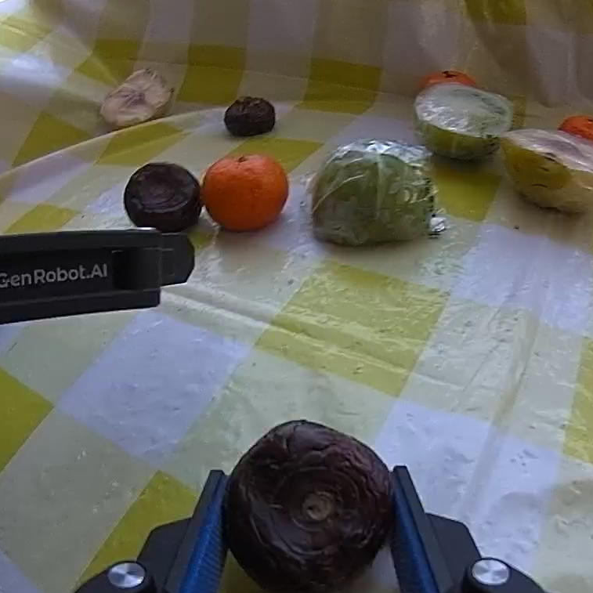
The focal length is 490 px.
The dark wrinkled fruit is approximately 4 centimeters in width.
From the worktop seen at (587, 352) to the dark wrinkled fruit seen at (311, 506) it is 12 centimeters.
The distance from the camera to the worktop is 16 centimeters.
